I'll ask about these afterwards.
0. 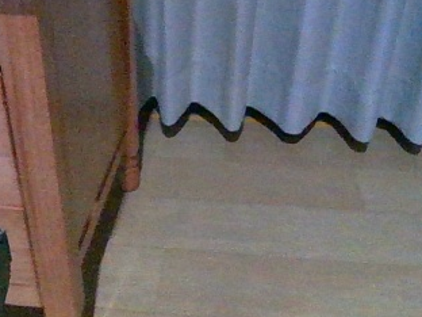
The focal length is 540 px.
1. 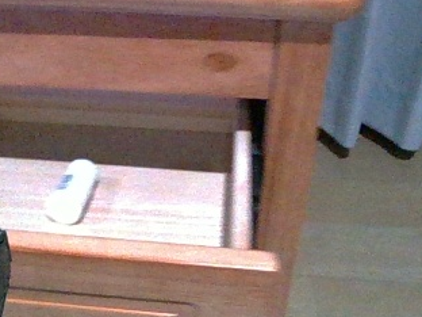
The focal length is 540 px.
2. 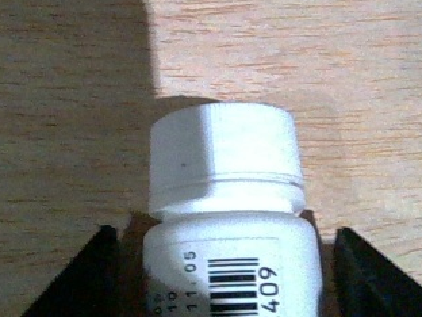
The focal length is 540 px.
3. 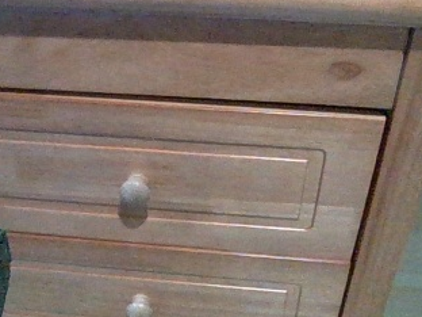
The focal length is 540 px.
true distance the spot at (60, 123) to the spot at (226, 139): 132 mm.
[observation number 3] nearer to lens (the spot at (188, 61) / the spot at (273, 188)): The spot at (188, 61).
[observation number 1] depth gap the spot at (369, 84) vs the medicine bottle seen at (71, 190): 608 mm.
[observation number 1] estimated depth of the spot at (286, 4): 343 mm.
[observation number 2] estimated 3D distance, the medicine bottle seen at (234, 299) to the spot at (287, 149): 27 mm.
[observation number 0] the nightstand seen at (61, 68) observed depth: 474 mm.
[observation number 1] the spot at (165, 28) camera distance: 370 mm.
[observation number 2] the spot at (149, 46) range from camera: 118 mm.
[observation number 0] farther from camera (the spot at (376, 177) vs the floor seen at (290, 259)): The spot at (376, 177).
